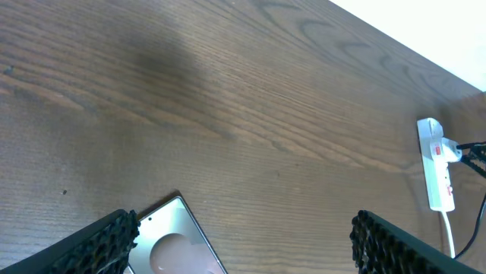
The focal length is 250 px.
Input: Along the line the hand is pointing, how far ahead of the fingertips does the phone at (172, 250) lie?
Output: 115 mm
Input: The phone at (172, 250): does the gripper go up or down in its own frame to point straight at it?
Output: down
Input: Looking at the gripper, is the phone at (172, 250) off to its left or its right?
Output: left
